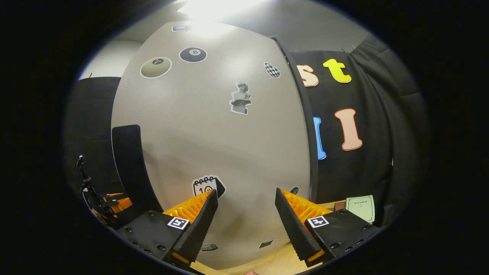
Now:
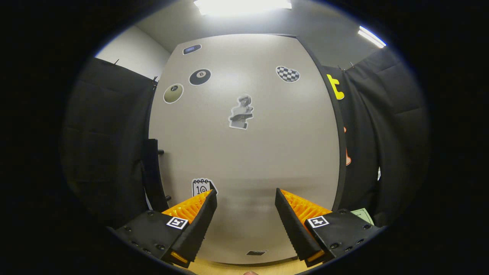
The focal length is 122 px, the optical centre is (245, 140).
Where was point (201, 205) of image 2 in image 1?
on the gripper
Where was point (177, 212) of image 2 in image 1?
on the gripper
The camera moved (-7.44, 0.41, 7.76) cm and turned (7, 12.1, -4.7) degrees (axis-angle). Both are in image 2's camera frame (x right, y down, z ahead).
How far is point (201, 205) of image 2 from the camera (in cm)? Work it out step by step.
Match in image 1: it moves with the camera, so can't triangulate
Estimated depth ~ 10.4 cm
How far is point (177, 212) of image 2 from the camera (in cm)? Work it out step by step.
Match in image 1: it moves with the camera, so can't triangulate
Estimated depth ~ 8.0 cm
